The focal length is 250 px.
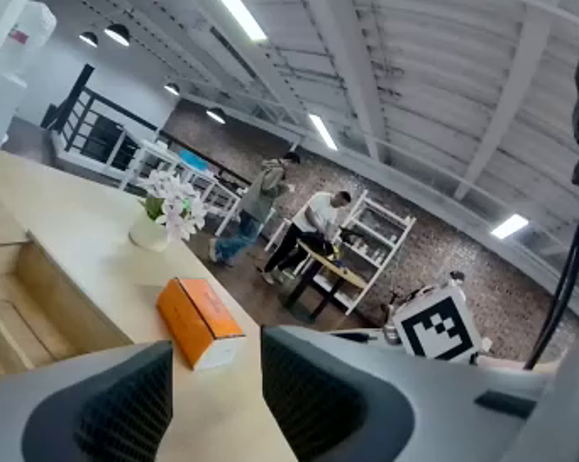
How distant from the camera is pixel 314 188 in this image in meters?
5.015

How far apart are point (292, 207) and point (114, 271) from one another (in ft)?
15.325

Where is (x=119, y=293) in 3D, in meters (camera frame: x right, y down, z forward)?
(-0.293, 0.119, 0.380)

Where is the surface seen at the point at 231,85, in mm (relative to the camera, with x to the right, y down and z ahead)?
(-1023, -2845, 4419)

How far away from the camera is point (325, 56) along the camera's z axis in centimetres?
295.7

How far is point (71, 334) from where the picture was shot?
226 mm

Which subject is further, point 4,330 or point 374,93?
point 374,93

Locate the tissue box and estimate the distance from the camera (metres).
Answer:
(202, 324), 0.374 metres

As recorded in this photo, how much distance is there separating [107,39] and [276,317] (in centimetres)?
575.4

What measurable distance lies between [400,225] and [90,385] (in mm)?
5236

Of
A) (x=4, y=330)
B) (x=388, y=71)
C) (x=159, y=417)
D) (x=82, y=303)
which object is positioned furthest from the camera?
(x=388, y=71)

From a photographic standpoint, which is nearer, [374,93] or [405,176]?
[374,93]

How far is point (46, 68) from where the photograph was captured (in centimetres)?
274.8

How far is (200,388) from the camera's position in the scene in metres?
0.337

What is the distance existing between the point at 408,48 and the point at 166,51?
428.8 cm

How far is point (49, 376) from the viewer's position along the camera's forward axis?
53mm

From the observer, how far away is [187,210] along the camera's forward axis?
0.587m

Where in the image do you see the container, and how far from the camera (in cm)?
[4, 281], 19.6 cm

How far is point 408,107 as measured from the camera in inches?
126.09
